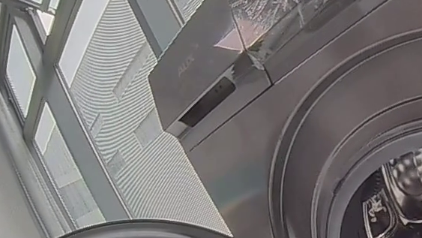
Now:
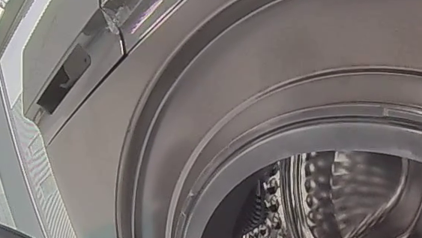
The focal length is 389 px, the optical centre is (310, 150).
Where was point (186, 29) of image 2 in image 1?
[324, 67]
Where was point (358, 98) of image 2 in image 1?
out of view
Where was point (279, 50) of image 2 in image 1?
[400, 80]
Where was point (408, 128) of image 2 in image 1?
out of view
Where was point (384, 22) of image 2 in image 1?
out of view
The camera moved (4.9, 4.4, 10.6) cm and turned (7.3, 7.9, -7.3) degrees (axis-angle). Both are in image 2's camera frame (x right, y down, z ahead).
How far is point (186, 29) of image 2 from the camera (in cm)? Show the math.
Match in image 1: (324, 67)
Lens distortion: too large to triangulate
Depth by eye ≈ 22.5 cm
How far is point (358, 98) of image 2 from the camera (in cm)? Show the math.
Match in image 1: out of view, so can't triangulate
Depth by eye ≈ 18.8 cm
